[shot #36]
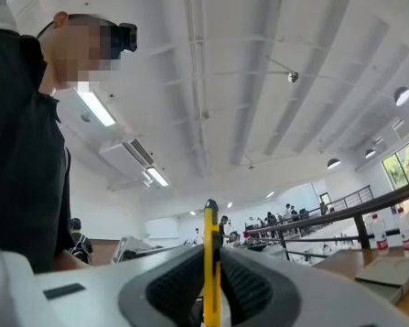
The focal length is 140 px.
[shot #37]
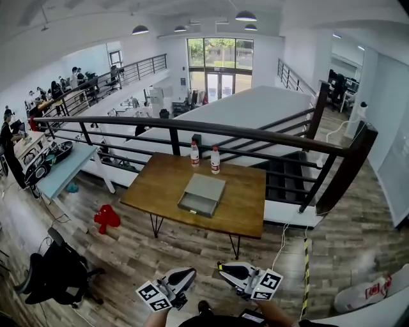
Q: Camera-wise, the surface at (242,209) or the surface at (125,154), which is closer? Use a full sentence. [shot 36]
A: Of the surface at (242,209) and the surface at (125,154), the one in front from the camera's view is the surface at (125,154).
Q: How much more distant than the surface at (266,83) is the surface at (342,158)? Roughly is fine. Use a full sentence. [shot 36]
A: The surface at (342,158) sits deeper in the scene than the surface at (266,83), by 2.4 meters.
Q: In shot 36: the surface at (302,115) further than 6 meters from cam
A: no
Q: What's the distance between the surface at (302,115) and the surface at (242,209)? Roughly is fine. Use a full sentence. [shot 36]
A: The segment joining the surface at (302,115) and the surface at (242,209) has a length of 4.3 meters.
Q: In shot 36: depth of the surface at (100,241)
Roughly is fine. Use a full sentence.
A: The distance between the camera and the surface at (100,241) comes out to 2.6 meters.
